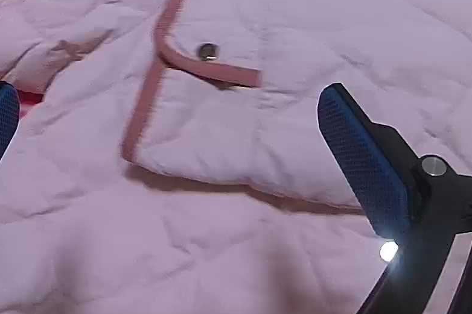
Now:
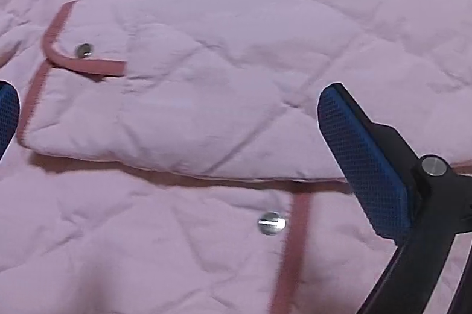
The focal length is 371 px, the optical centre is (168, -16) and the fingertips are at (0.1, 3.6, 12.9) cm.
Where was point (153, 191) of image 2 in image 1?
[277, 218]
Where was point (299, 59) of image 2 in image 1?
[438, 86]
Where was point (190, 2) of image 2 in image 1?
[324, 9]
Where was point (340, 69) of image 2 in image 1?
out of view
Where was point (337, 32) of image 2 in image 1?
[469, 62]
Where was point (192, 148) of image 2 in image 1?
[339, 176]
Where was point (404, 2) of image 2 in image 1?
out of view
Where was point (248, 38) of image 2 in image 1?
[393, 59]
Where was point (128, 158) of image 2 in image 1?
[264, 184]
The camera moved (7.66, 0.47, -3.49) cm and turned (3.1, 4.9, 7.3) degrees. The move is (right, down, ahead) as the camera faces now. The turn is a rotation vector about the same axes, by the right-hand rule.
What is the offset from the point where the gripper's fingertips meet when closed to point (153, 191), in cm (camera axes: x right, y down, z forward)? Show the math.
Same point in image 1: (277, 218)
Lens distortion: too large to triangulate
Depth by eye ~ 20.9 cm
Right of the camera ~ -1.0 cm
Down from the camera ~ 13.2 cm
Offset = (right, down, depth) - fingertips = (-1.0, 13.2, 20.9) - (0.1, 3.6, 12.9) = (-1.1, 9.6, 8.0) cm
Between the fingers? no
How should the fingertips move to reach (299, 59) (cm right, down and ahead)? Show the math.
Same point in image 1: (438, 86)
Lens distortion: too large to triangulate
Depth by eye ~ 22.2 cm
Right of the camera ~ 8.3 cm
Down from the camera ~ 4.8 cm
Offset = (right, down, depth) - fingertips = (8.3, 4.8, 22.2) - (0.1, 3.6, 12.9) = (8.2, 1.2, 9.3) cm
Between the fingers? no
